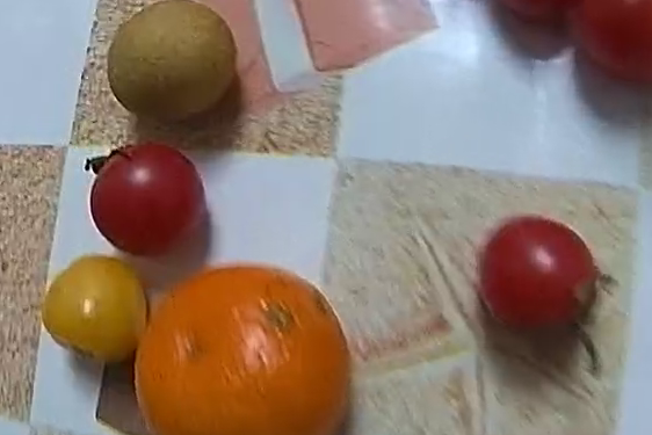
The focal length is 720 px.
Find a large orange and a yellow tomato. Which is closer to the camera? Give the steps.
Large orange: at (244, 356), depth ≈ 11.6 cm
Yellow tomato: at (95, 309), depth ≈ 14.0 cm
Compare the depths: 11.6 < 14.0
Closer to the camera: large orange
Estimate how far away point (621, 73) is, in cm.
12.5
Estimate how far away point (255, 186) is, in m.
0.151
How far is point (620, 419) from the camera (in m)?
0.128
